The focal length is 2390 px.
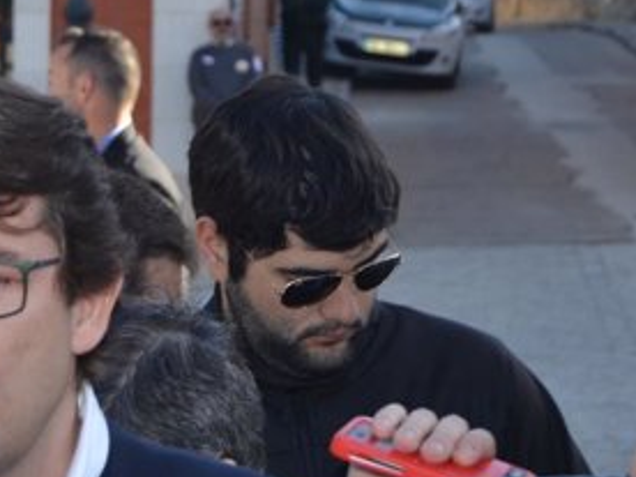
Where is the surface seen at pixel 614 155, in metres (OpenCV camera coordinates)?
(3.02, -0.85, 24.60)

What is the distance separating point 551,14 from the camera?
5849 centimetres

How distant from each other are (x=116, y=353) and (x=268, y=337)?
0.65 m

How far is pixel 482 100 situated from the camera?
30.2 m

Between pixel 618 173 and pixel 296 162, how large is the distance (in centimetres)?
1866

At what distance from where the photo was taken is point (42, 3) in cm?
1975

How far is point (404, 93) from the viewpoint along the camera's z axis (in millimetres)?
30792

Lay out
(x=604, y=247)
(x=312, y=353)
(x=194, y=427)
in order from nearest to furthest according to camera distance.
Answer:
(x=194, y=427) → (x=312, y=353) → (x=604, y=247)

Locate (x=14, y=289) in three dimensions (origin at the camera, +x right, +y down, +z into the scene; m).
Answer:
(-0.38, 0.06, 3.01)

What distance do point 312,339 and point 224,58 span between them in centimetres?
1444

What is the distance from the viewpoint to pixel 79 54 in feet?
28.7

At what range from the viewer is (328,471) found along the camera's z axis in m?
4.60

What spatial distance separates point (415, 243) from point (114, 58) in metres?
10.2

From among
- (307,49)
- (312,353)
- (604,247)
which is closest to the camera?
(312,353)

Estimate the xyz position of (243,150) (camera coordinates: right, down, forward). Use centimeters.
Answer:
(-15, -17, 471)

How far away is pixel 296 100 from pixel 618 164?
19.2 m

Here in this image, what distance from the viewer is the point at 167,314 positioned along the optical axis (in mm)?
4235

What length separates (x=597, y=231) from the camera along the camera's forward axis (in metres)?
19.3

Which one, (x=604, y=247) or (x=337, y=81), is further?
(x=337, y=81)

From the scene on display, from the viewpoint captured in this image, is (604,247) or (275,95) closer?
(275,95)

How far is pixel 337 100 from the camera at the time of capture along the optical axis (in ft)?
16.1

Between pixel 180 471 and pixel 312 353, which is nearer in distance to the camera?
pixel 180 471

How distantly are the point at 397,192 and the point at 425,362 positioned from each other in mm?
392
